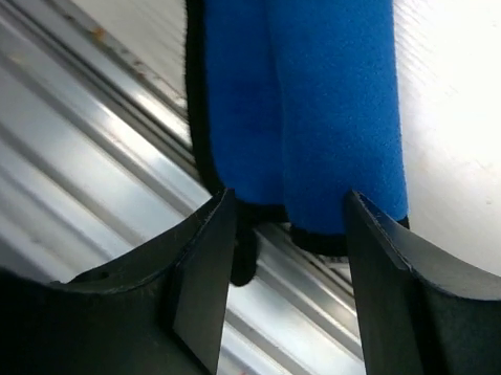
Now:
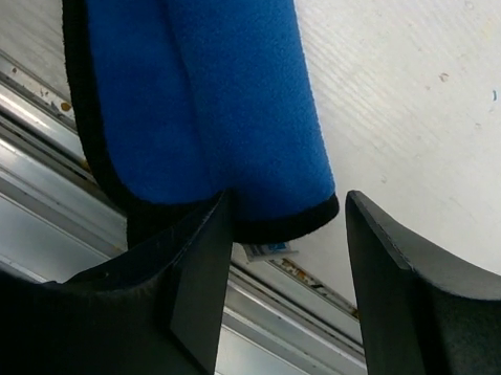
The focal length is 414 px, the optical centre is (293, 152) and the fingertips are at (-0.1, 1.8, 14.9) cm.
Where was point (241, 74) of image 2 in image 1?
[321, 98]
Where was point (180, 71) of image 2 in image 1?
[277, 87]
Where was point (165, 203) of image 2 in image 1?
[257, 203]
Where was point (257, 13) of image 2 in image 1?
[346, 40]
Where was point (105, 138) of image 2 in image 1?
[210, 141]
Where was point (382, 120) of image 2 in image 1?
[490, 138]
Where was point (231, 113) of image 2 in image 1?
[306, 133]
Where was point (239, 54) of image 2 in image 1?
[322, 80]
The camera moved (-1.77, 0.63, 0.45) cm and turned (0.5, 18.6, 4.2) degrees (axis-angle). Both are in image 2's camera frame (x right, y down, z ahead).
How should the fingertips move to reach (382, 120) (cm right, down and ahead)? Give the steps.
Match in image 1: (490, 138)
Lens distortion: small
Without the rotation = (490, 138) rotated by (-0.5, -18.6, -4.2) degrees = (342, 134)
Shift in x = 342 - 382 = -40 px
Pixels from centre = 342 - 293 = 49 px
Depth = (focal length × move right - pixels from centre × move ahead) / shift = (414 × (-1.77) - 49 × 0.45) / (-40) = (-732.78 - 22.05) / (-40) = -754.83 / (-40) = 18.9 cm
Right of the camera = (x - centre x) × depth / focal length = (382 - 293) × 18.9 / 414 = 4.1 cm
Down from the camera = (y - centre y) × depth / focal length = (120 - 152) × 18.9 / 414 = -1.5 cm
Offset = (right, down, depth) - fingertips = (4.1, -1.5, 18.9) - (-0.1, 1.8, 14.9) = (4.2, -3.3, 4.0) cm
Is that point where the fingertips would close? no
